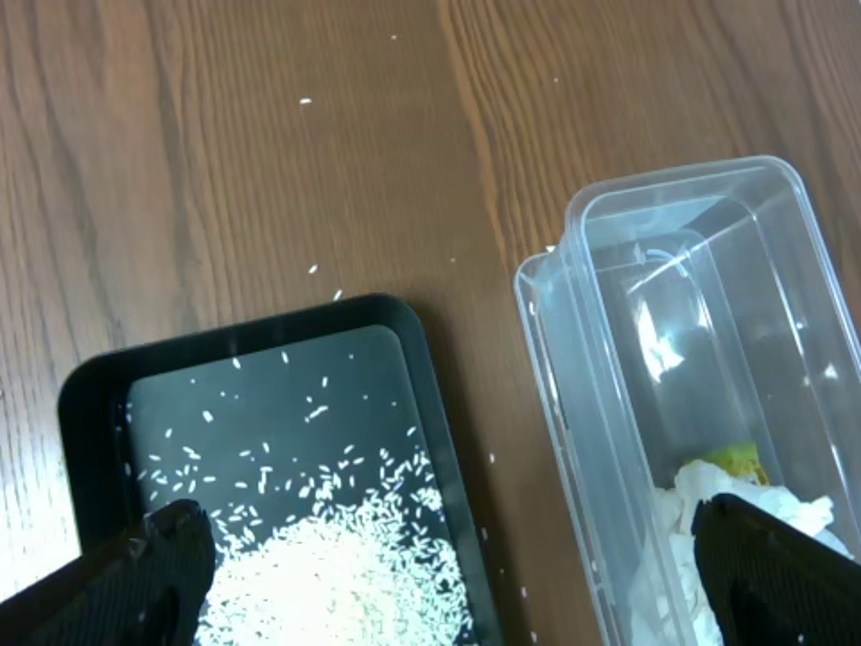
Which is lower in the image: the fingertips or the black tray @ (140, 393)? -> The fingertips are lower in the image.
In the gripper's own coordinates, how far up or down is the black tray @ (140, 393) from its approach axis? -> You'd move 10.6 cm down.
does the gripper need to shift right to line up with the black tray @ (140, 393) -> no
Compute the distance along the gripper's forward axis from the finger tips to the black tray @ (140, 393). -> Estimated 20.3 cm.
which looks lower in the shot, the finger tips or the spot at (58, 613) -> The spot at (58, 613) is lower in the shot.
